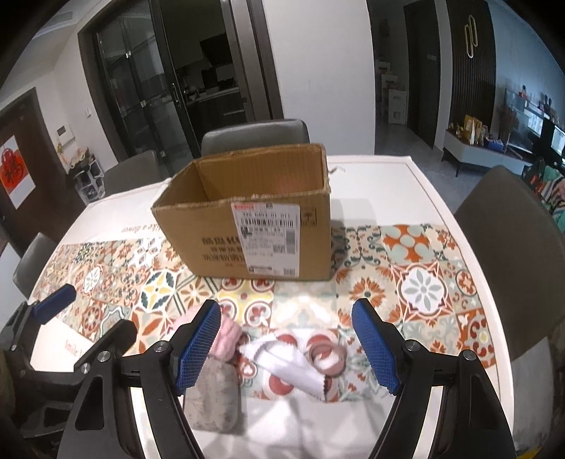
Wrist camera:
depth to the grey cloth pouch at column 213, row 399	192 millimetres
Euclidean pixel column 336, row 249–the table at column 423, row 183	311 millimetres
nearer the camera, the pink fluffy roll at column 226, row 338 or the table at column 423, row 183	The pink fluffy roll
